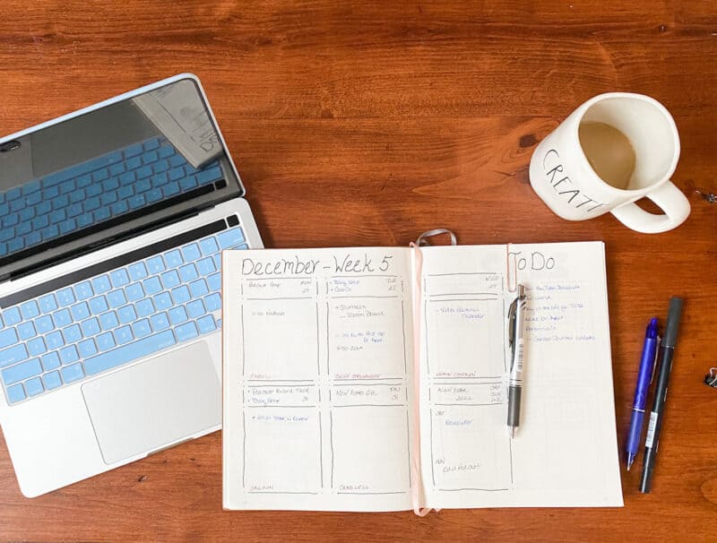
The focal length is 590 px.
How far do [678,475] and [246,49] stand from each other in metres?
0.65

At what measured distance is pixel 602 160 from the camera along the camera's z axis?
0.58 m

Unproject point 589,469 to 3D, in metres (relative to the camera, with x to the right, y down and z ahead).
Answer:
(0.23, 0.20, 0.59)

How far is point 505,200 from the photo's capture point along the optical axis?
2.13 ft

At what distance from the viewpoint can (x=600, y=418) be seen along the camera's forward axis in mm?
602

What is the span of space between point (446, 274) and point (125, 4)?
47cm

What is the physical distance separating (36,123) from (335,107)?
329 mm

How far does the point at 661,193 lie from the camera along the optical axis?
542 millimetres

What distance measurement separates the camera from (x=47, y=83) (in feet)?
2.16

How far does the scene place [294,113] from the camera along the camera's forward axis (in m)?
0.66

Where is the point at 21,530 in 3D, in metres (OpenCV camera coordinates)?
(-0.35, 0.27, 0.62)

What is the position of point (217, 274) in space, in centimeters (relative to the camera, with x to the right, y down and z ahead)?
(-15, 0, 64)

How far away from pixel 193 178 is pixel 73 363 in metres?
0.23

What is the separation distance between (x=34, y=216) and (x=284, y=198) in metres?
0.26

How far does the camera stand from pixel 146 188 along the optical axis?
0.63m

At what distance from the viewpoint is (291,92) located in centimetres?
66

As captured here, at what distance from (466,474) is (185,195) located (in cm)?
41

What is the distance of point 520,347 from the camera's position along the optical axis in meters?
0.60
